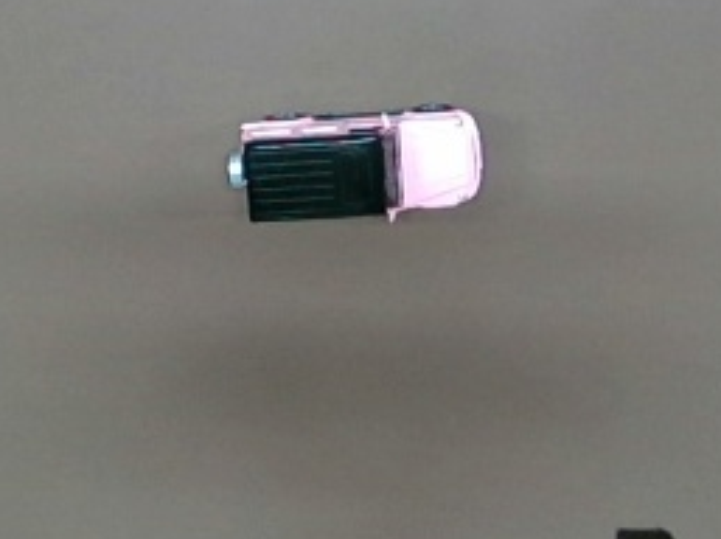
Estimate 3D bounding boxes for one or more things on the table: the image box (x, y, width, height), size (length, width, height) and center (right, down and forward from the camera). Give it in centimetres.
1. pink toy car: [227, 104, 256, 118], [12.5, 5.2, 4.5], [-0.1, -5.7, 56.7] cm

